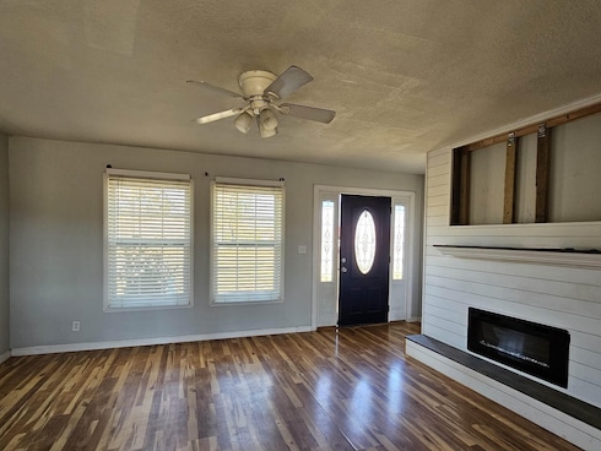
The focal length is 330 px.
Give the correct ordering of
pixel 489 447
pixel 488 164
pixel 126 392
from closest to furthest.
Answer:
pixel 489 447, pixel 126 392, pixel 488 164

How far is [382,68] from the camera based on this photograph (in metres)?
2.22

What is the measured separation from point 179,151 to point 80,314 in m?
2.43

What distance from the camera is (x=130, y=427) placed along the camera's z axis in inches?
93.9

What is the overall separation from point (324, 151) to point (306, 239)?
1406 millimetres

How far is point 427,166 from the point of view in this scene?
171 inches

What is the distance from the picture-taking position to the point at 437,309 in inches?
158

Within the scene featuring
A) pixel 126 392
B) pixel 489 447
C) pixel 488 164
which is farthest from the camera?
pixel 488 164

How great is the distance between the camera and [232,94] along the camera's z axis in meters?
2.04

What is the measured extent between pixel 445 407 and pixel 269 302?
2.71 meters

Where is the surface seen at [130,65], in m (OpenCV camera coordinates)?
(-1.13, -1.05, 2.22)

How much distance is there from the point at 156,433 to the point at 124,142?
330 cm

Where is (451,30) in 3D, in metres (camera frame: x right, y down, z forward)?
(0.81, -1.04, 1.82)

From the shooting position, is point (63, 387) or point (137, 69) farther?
point (63, 387)

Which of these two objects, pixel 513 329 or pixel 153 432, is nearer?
pixel 153 432

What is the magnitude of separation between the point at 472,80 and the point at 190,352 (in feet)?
13.3

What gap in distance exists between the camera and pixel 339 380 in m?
3.29

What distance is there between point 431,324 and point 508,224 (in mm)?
1562

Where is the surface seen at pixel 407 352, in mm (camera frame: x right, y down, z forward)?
(1358, 1621, 4043)

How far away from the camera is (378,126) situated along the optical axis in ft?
11.1

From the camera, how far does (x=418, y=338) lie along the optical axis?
402cm

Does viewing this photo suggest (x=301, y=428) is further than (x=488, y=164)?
No

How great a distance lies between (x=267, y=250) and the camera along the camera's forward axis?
4825mm
